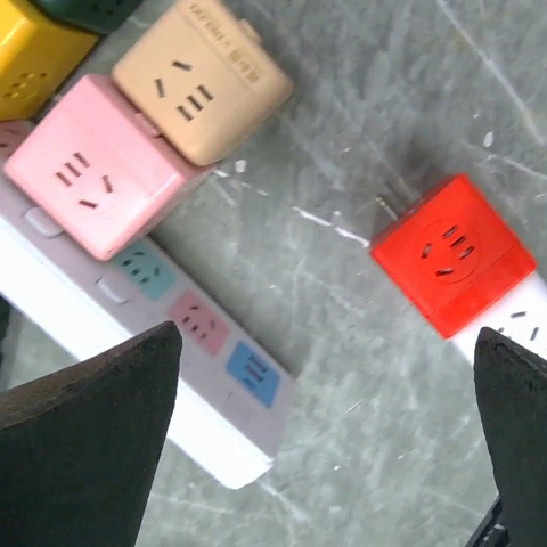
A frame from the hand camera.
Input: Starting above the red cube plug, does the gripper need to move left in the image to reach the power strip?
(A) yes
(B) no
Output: (A) yes
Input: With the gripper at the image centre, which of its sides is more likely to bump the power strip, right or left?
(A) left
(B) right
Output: (A) left
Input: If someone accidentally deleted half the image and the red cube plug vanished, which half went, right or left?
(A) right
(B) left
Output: (A) right
